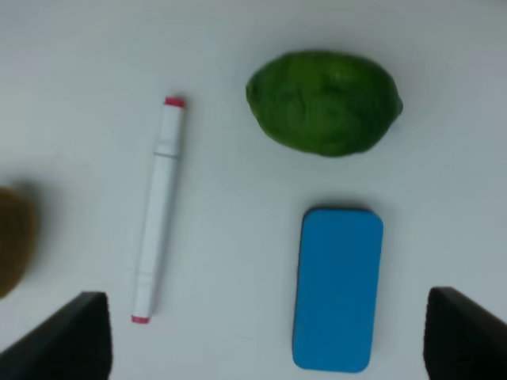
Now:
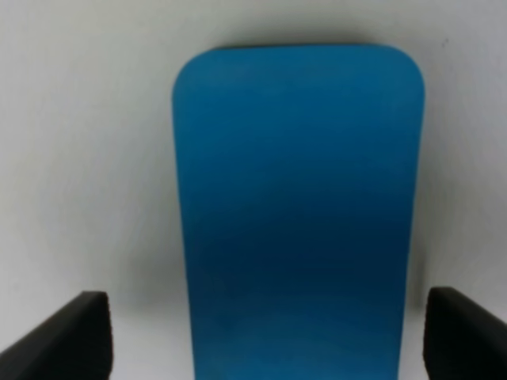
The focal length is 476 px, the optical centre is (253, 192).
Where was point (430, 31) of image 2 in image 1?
[390, 222]
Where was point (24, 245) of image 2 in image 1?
[234, 287]
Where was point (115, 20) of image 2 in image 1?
[284, 210]
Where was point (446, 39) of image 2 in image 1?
[395, 225]
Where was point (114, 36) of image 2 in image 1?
[283, 215]
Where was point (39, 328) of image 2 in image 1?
on the gripper
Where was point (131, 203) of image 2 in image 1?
[278, 274]
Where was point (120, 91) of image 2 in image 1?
[282, 233]
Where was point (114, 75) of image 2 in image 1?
[280, 227]
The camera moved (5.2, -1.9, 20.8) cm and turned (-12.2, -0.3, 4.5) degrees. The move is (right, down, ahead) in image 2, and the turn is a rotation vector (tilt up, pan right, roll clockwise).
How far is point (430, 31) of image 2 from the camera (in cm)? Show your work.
Same point in image 1: (390, 222)
Lens distortion: small
Corrected for the turn = (390, 222) rotated by (12.2, 0.3, -4.5) degrees = (392, 109)
Disparity in y = 109 − 31 = 78 px
Pixels from centre = 109 − 192 = -83 px
Depth = (focal length × move down − pixels from centre × move ahead) ÷ disparity = (476 × (-1.9) − (-83) × 20.8) ÷ 78 = (-904.4 − (-1726.4)) ÷ 78 = 822 ÷ 78 = 10.5 cm
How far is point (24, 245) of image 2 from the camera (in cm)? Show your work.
Same point in image 1: (234, 287)
Lens distortion: small
Corrected for the turn = (234, 287) rotated by (12.2, 0.3, -4.5) degrees = (240, 186)
Disparity in x = 240 − 24 = 216 px
Pixels from centre = 240 − 253 = -13 px
Depth = (focal length × move right − pixels from centre × move ahead) ÷ disparity = (476 × 5.2 − (-13) × 20.8) ÷ 216 = (2475.2 − (-270.4)) ÷ 216 = 2745.6 ÷ 216 = 12.7 cm
